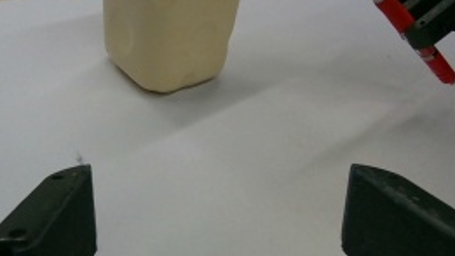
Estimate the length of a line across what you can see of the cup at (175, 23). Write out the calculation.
Real size ≈ 9.9 cm
Opposite edges: (105, 23), (234, 23)
Size in pixels = 234 - 105 = 129 px
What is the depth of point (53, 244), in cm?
7.3
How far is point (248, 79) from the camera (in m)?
0.339
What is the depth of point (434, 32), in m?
0.254
